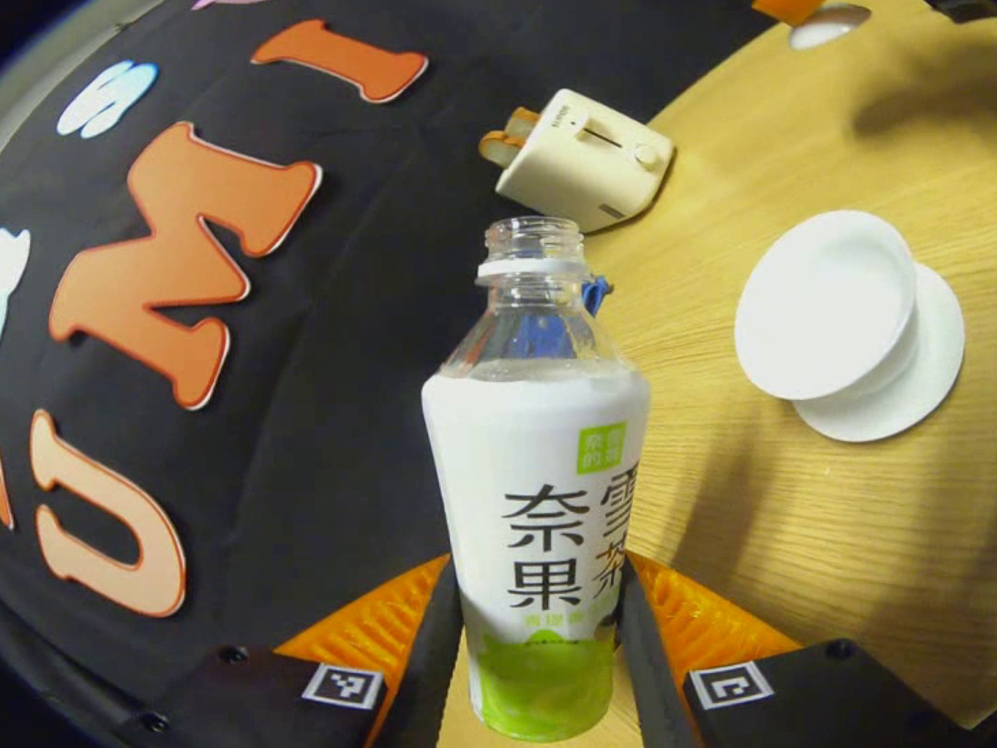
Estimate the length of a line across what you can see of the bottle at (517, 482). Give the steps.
Real size ≈ 4.8 cm
Edges: (442, 495), (639, 462)
Size in the image = √((639 − 442)² + (495 − 462)²) = 200 px
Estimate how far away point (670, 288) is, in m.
0.305
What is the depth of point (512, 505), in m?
0.094
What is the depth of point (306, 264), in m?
0.450
